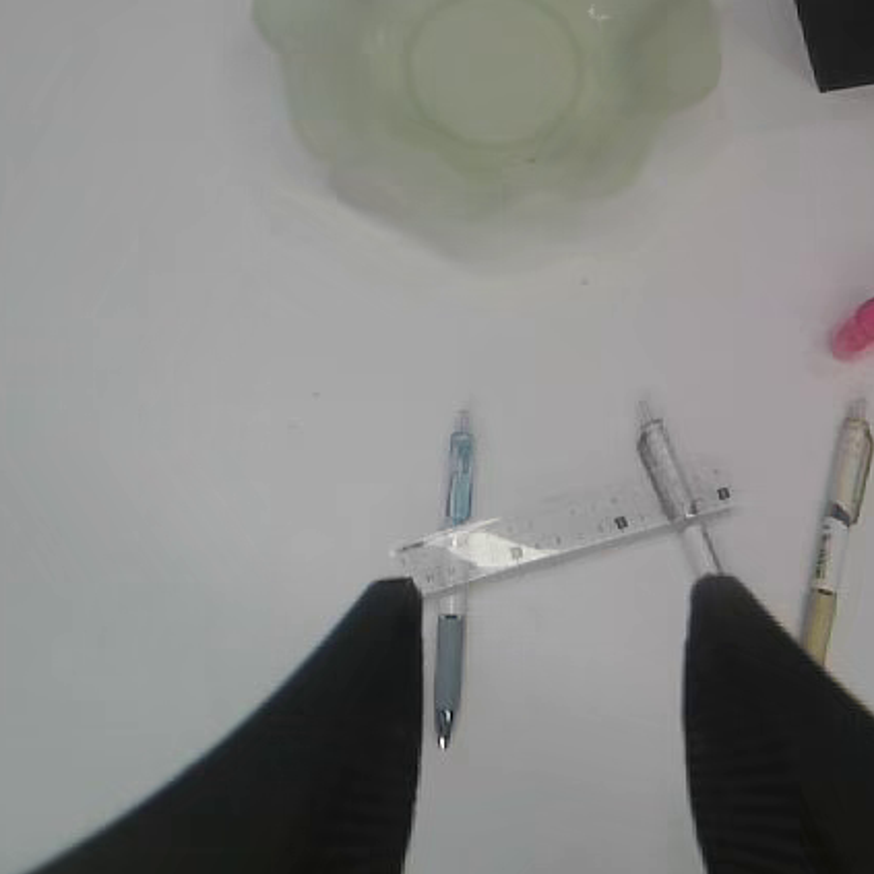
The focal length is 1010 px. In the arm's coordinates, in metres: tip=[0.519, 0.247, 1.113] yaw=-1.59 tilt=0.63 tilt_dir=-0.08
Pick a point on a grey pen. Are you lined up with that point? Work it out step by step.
Grey pen: pixel (449, 645)
Where the gripper would land if lowered straight down: (510, 652)
Offset right in the image ≈ -0.027 m
Offset up in the image ≈ 0.002 m
Image right, in the arm's axes = (cos(yaw), sin(yaw)) = (cos(-1.59), sin(-1.59)) = (-0.019, -1.000)
Image up, in the arm's axes = (-sin(yaw), cos(yaw)) = (1.000, -0.019)
Move = offset right × image right + offset up × image up = -0.027 × (-0.019, -1.000) + 0.002 × (1.000, -0.019) = (0.003, 0.027) m
New position = tip + move = (0.519, 0.247) + (0.003, 0.027) = (0.522, 0.274) m
Distance to move = √(0.003² + 0.027²) = 0.027 m
Lined up (within 0.02 m)? 0.027 ≥ 0.02, so no
